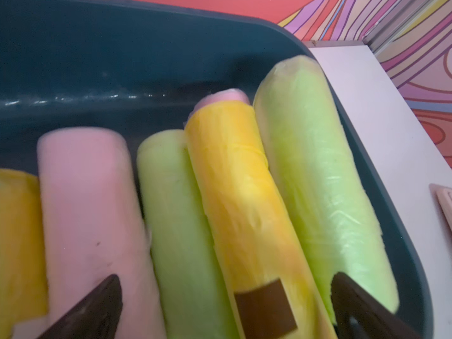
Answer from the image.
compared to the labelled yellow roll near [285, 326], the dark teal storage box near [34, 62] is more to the left in this shot.
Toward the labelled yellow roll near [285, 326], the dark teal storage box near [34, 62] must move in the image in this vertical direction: down.
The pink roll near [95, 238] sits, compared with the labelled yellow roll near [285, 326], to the left in the photo.
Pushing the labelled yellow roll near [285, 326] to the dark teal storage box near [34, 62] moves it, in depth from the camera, farther
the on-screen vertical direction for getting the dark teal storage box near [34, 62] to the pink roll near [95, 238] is down
